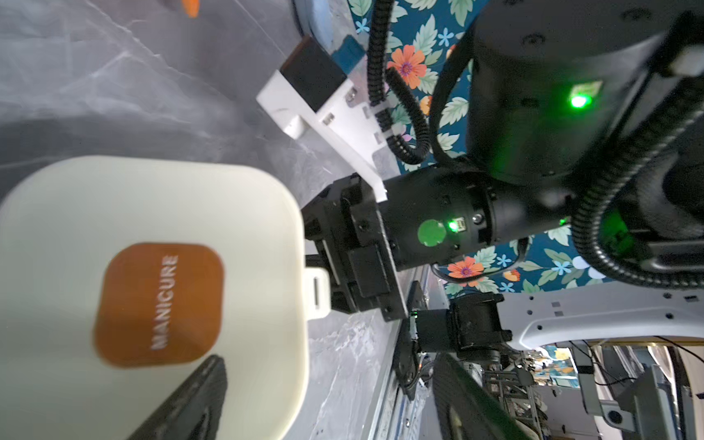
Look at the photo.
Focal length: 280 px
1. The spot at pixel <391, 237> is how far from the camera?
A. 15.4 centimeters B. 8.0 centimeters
A. 15.4 centimeters
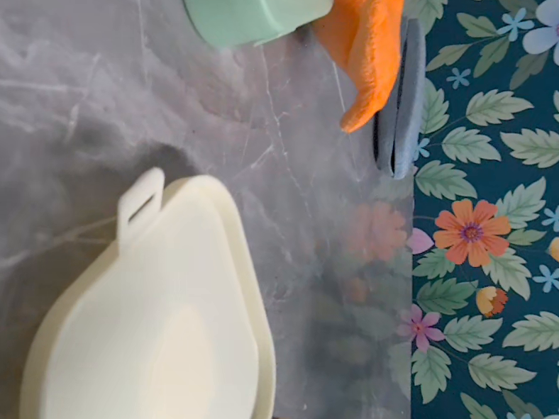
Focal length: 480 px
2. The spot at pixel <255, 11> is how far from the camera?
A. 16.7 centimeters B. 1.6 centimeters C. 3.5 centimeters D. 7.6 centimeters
A. 16.7 centimeters
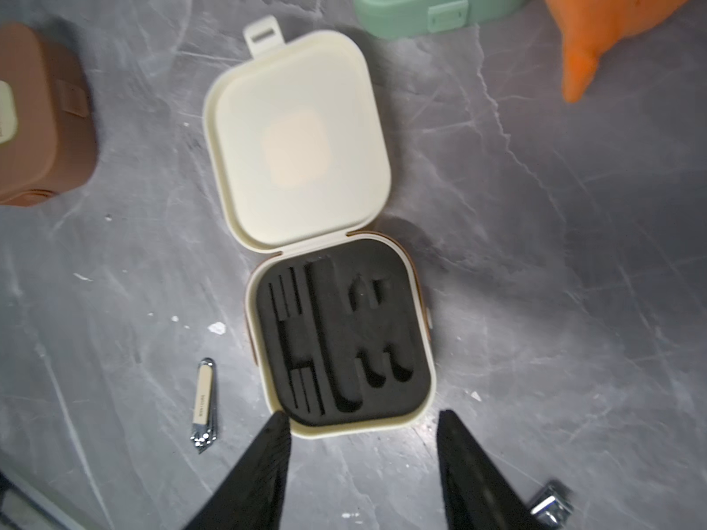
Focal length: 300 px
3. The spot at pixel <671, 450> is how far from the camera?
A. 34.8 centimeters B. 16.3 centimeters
B. 16.3 centimeters
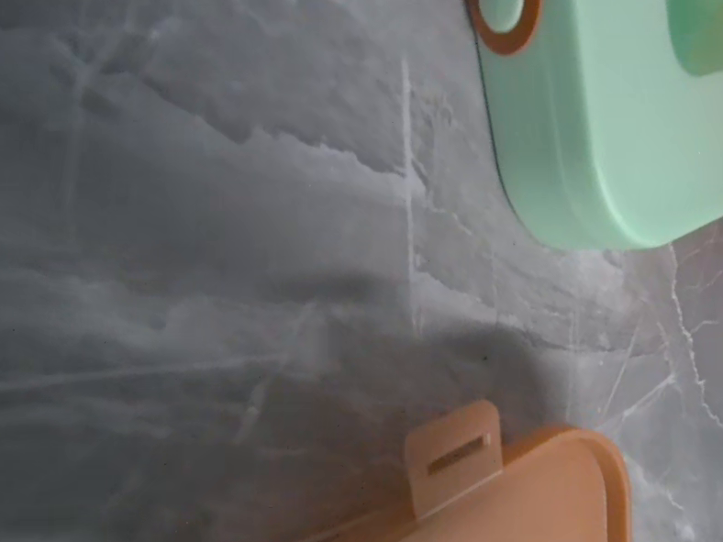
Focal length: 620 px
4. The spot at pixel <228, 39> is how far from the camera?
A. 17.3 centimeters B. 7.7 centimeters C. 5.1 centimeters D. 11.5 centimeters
D. 11.5 centimeters
